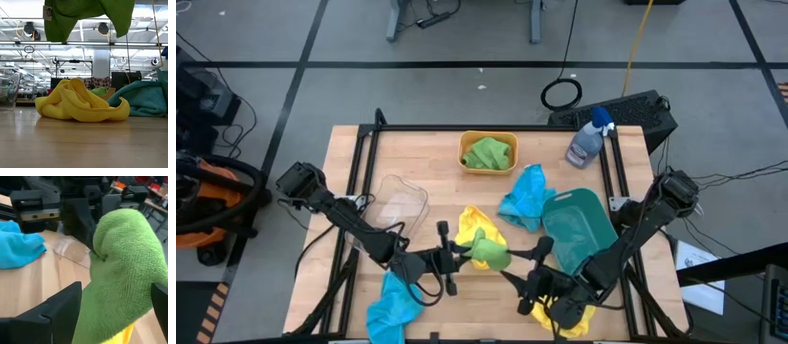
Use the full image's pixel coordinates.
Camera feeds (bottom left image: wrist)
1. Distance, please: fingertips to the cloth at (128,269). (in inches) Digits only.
0.6
